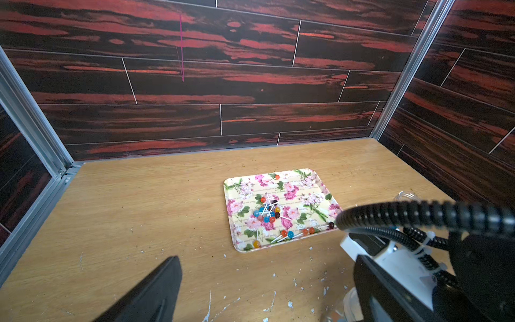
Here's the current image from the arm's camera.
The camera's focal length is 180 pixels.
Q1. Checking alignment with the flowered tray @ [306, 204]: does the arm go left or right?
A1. Right

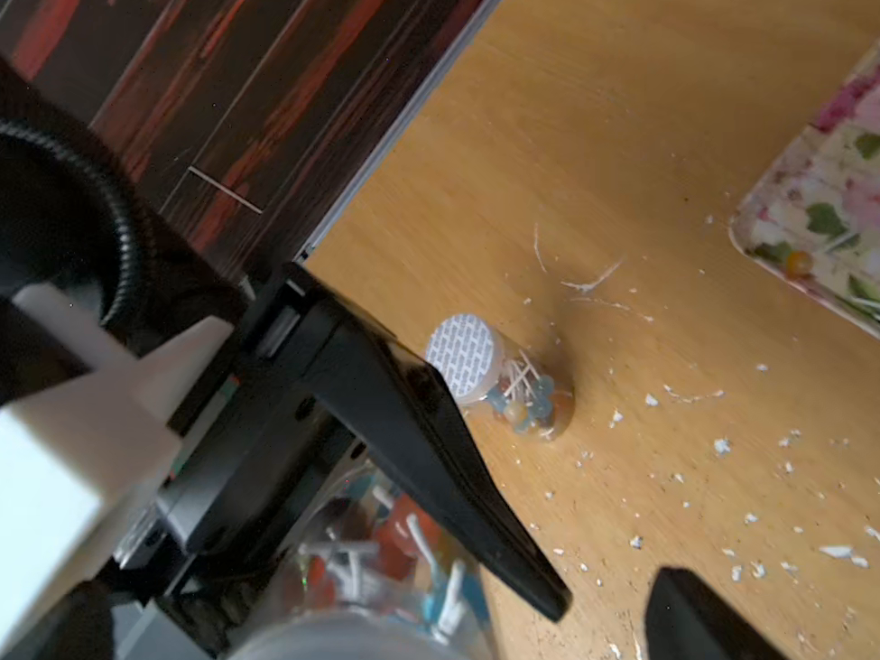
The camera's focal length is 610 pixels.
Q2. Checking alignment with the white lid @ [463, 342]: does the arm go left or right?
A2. Right

